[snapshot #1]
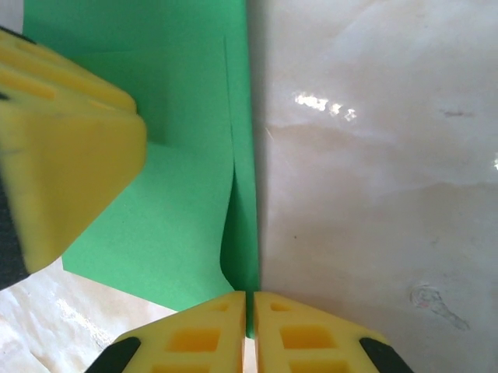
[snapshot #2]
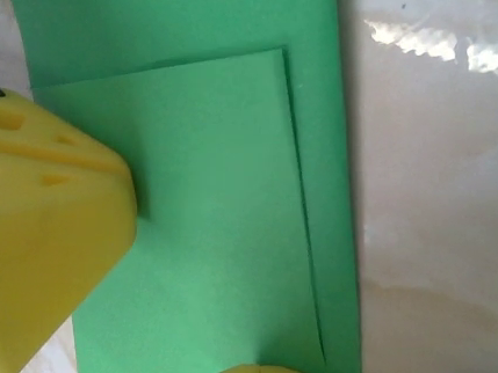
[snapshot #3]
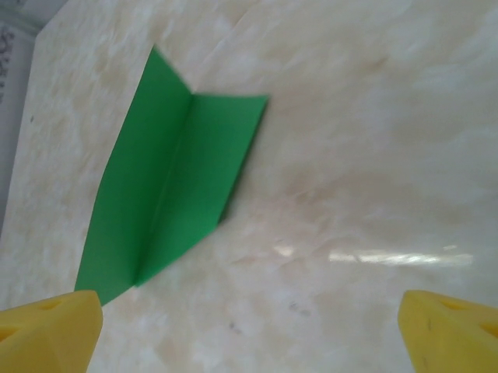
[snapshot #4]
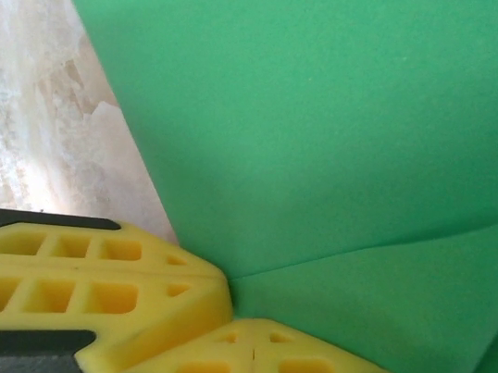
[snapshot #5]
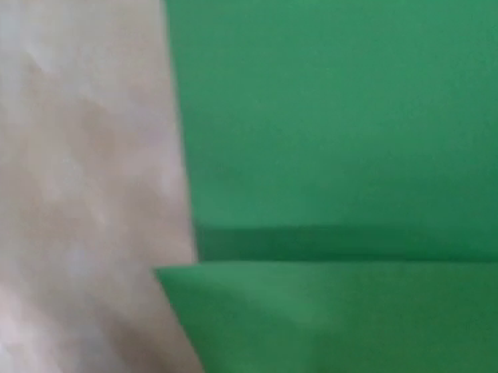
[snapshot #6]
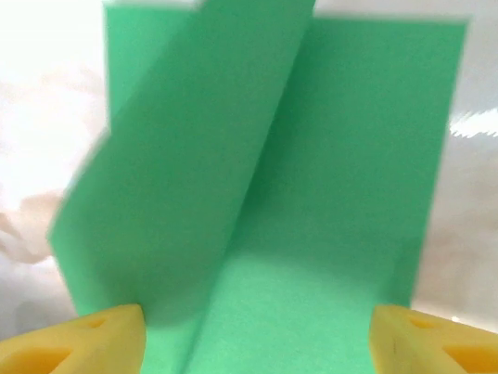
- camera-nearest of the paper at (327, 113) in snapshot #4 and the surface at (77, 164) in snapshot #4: the paper at (327, 113) in snapshot #4
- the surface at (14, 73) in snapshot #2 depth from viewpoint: 0.13 m
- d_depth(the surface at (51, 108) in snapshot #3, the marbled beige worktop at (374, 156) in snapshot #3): 0.33 m
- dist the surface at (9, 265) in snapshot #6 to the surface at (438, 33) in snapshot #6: 0.16 m
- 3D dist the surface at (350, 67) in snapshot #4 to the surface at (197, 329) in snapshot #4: 0.06 m
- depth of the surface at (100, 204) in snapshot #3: 0.22 m
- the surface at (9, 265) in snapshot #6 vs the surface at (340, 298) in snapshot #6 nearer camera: the surface at (340, 298) in snapshot #6
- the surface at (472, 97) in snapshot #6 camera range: 0.09 m
